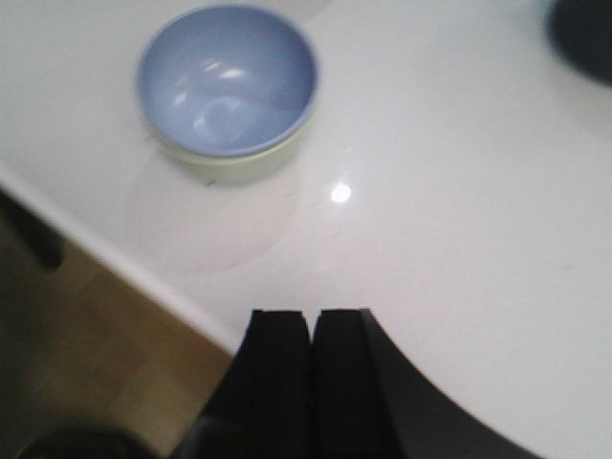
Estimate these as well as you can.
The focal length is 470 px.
Query: Which object has the greater depth, the spot at (351, 119) or the spot at (503, 274)? Format: JSON
Result: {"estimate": "spot at (351, 119)"}
Query: Which is farther from the spot the photo was taken from, the spot at (89, 385) or the spot at (401, 142)? Format: JSON
Result: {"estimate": "spot at (89, 385)"}
Query: What distance is there between the spot at (93, 313) and the spot at (89, 385)? In centimetres, please. Format: JSON
Result: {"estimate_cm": 17.2}
Query: Please report the distance between the lens and the spot at (474, 223). In centimetres, please. Format: JSON
Result: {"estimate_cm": 37.8}
Query: In terms of distance from the camera, by what margin does the spot at (93, 313) exceed the spot at (427, 209)? In centimetres, please. Format: JSON
Result: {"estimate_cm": 78.1}
Query: Compute the norm of the vector from the spot at (474, 223) to the spot at (427, 209). In centimetres, please. Format: JSON
Result: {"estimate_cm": 3.8}
Query: How far off is the spot at (503, 274) from the spot at (351, 119)? In centimetres, please. Format: JSON
Result: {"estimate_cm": 18.5}
